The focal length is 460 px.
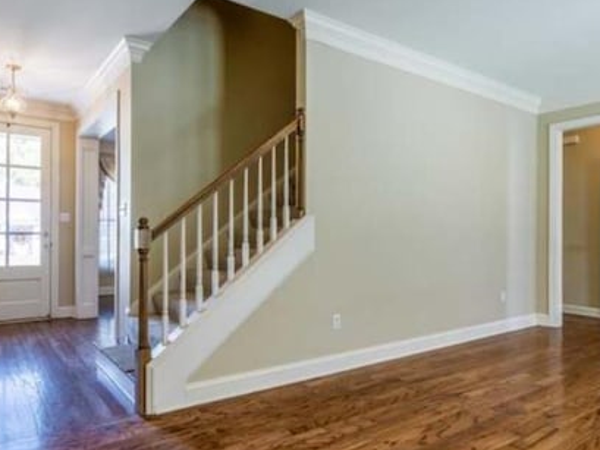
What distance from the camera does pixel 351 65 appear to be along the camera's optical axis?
3877mm

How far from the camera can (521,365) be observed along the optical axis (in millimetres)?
3950

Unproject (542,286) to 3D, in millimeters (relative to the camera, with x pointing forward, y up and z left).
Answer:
(5694, -746, -2918)

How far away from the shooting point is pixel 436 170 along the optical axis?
4.58 metres

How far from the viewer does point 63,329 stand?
5.15 m

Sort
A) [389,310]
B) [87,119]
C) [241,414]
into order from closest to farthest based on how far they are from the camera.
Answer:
[241,414] → [389,310] → [87,119]

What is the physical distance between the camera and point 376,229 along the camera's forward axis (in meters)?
4.04

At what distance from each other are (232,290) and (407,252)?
185 centimetres

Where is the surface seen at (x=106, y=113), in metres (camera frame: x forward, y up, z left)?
(4.64, 1.13, 1.97)

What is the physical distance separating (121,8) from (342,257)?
8.14 ft

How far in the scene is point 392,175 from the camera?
4.18 meters

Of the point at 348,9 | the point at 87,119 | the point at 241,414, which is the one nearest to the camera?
the point at 241,414

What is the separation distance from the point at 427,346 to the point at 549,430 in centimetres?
174

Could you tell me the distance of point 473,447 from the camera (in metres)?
2.42

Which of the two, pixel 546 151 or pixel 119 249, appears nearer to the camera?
pixel 119 249

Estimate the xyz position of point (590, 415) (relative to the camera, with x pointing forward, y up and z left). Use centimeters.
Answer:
(287, -116, -176)

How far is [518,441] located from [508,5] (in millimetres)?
2877

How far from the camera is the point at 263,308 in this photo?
3288 millimetres

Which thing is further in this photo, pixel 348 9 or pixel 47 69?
pixel 47 69

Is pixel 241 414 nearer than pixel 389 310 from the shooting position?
Yes

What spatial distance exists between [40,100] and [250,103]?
2812 millimetres

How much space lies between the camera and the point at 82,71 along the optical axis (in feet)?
14.7

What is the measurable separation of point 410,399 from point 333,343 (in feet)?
2.60
